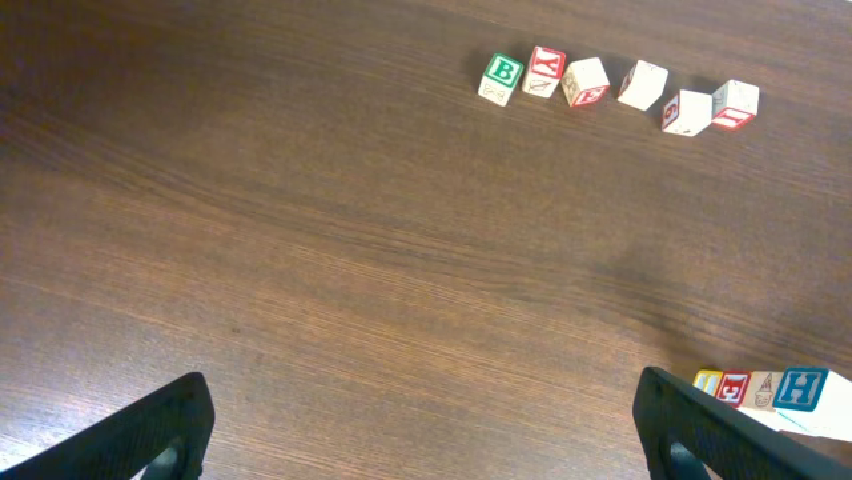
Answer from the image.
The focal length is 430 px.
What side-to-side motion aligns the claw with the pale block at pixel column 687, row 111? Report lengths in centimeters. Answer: Right: 24.2 cm.
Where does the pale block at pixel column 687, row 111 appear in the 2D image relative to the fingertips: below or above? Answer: Above.
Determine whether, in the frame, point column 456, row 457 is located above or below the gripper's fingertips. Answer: Below.
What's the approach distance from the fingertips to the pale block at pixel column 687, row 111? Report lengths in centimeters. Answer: Approx. 34.2 cm.
